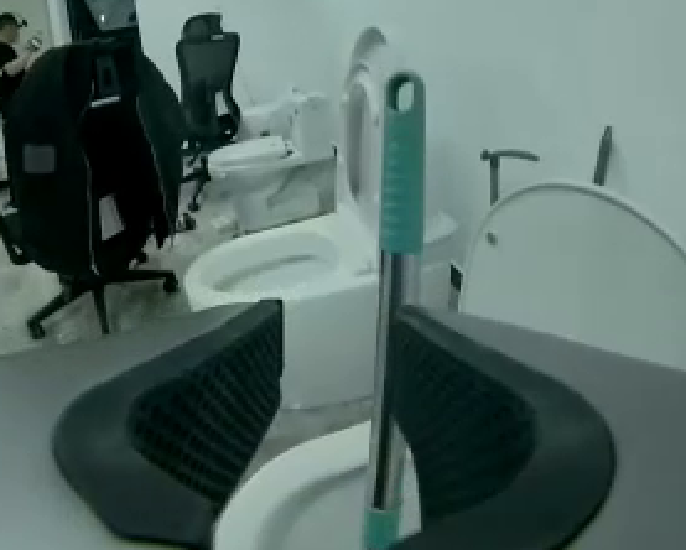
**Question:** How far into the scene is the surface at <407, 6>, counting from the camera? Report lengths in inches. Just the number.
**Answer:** 41.0

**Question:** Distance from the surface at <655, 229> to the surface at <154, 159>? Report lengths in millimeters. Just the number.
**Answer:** 1158

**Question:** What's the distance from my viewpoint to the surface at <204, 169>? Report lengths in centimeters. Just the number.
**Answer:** 231.1

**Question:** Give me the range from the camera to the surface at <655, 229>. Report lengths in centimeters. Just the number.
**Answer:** 24.2

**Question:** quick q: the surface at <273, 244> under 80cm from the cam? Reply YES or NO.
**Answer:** NO

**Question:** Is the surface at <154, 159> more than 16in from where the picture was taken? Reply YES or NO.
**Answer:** YES

